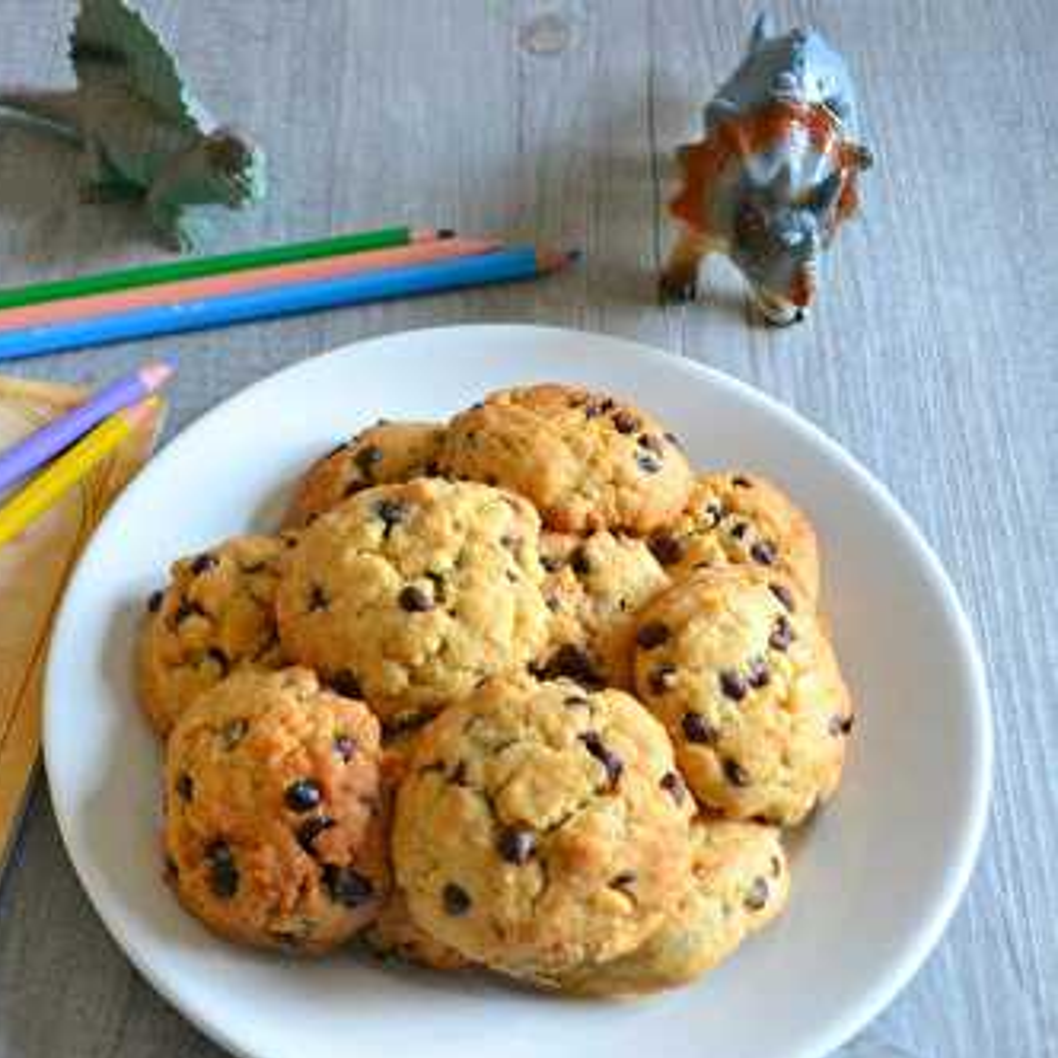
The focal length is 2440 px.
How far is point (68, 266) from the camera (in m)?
0.632
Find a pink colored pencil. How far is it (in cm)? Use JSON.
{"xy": [164, 294], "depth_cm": 61.4}
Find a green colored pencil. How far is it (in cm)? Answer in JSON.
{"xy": [100, 285], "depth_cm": 61.9}
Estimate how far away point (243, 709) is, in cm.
48.2
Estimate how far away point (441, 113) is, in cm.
65.9
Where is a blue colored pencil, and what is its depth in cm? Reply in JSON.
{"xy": [246, 304], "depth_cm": 61.0}
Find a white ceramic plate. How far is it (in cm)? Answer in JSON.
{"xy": [479, 1021], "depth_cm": 47.9}
